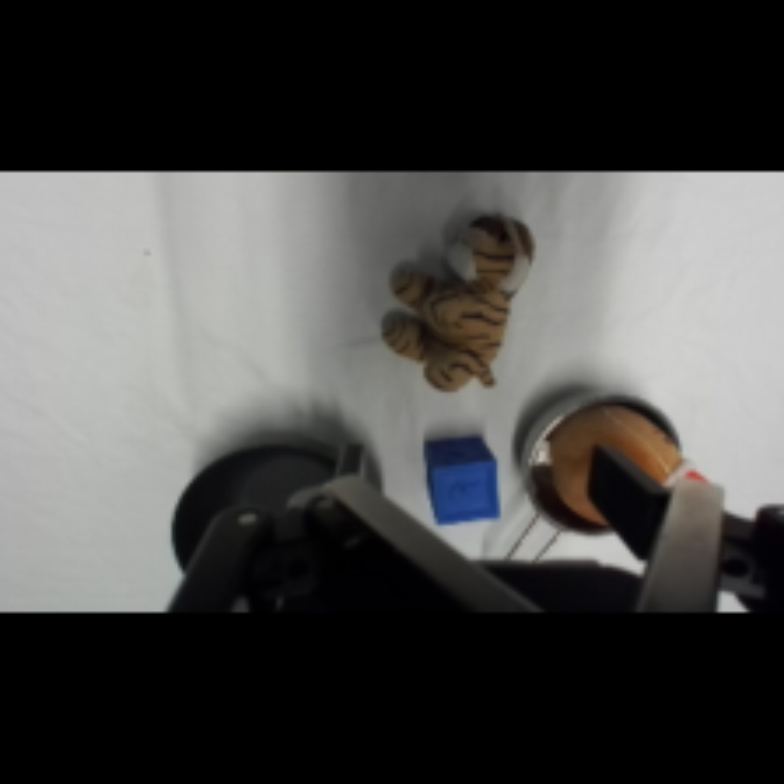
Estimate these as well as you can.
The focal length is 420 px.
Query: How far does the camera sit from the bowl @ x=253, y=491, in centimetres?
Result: It's 40.4 cm away.
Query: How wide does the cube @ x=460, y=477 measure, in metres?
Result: I'd put it at 0.060 m.
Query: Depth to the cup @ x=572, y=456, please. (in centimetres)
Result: Approximately 35.7 cm.
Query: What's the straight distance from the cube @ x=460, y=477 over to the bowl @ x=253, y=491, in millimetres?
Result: My estimate is 197 mm.
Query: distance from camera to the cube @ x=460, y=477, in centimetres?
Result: It's 35.9 cm away.
